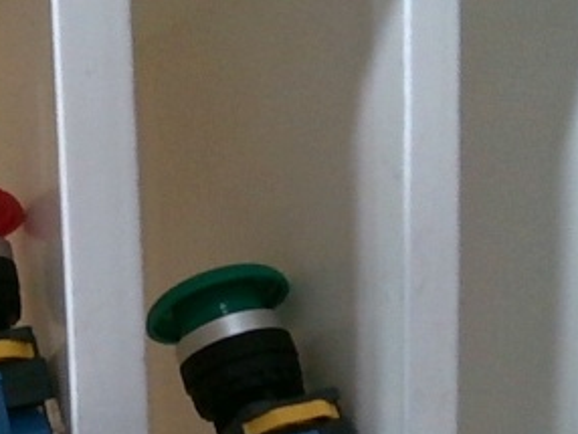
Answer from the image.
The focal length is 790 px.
Query: Distance from camera: which is greater, pixel (506,265) or pixel (433,122)?
Result: pixel (506,265)
Query: how far away is pixel (95,55) from the camera in this shot
Give it in cm. Leave out the unit.
Result: 11.7
Query: distance from camera to the green-capped button near (261,428)? Give it in cm. Leave out the unit.
Result: 17.2
Query: Need the farther of pixel (326,202) and pixel (546,233) from the camera.
Result: pixel (546,233)
Query: How far back from the lens is pixel (302,390)? Give it in cm. Leave out the unit.
Result: 19.1
Query: How far into the scene is pixel (249,223), counting from the camera? Give it in cm. Leave out the unit.
Result: 21.5
Query: So how far is the green-capped button near (261,428) from pixel (95,55)? Give it in cm. Leave out the unit.
Result: 9.3
